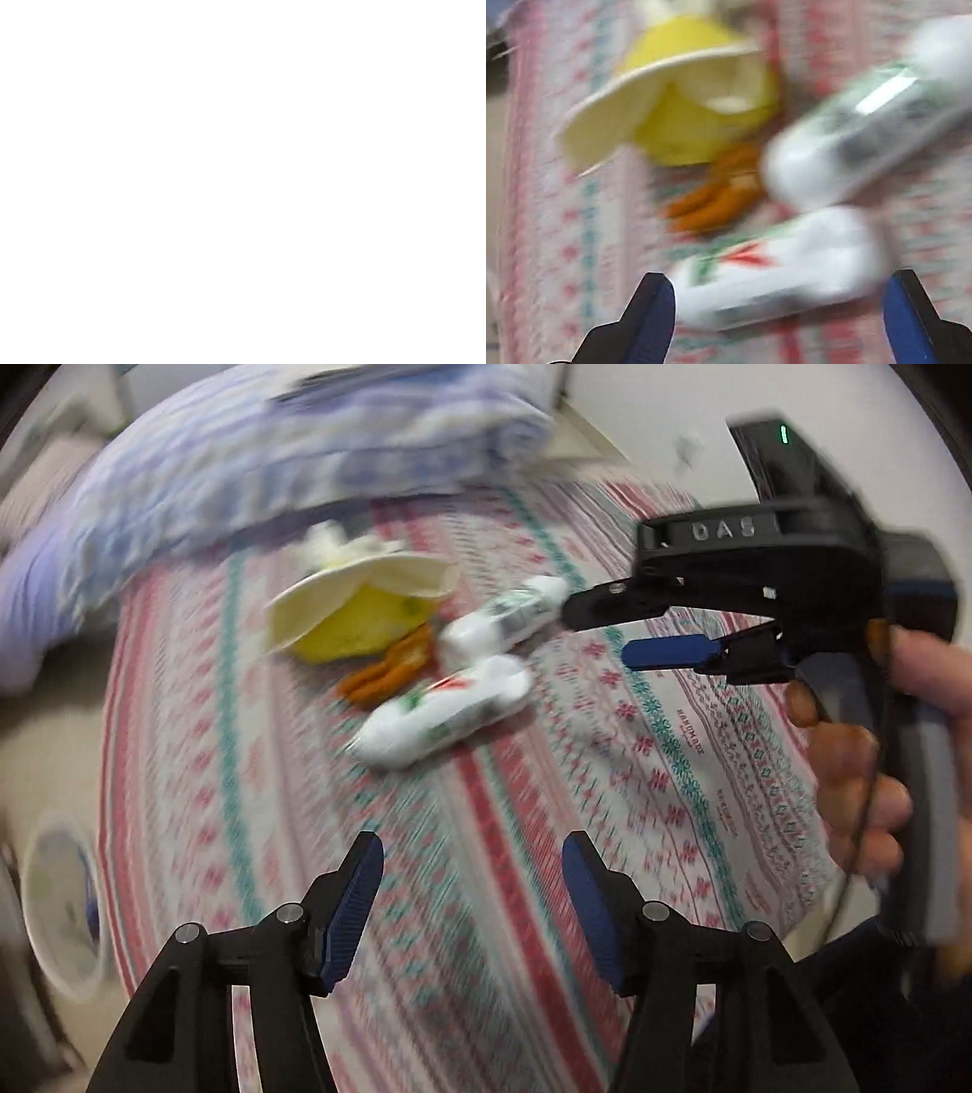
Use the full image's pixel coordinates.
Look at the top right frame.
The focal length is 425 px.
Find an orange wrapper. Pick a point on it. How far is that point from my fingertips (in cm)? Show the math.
Where the fingertips would meet: pixel (776, 262), depth ≈ 12.9 cm
Orange wrapper: pixel (715, 204), depth ≈ 21.1 cm
Forward = object depth - fingertip depth = 21.1 - 12.9 = 8.2 cm
Right of the fingertips ≈ -3.0 cm
Down from the fingertips ≈ -0.7 cm
Distance = √(forward² + right² + down²) = √(8.2² + (-3.0)² + (-0.7)²) = 8.8 cm
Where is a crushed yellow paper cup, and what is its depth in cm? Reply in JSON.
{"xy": [683, 101], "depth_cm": 18.5}
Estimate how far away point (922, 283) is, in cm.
15.5
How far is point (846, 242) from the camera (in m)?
0.163
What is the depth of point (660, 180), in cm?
25.3
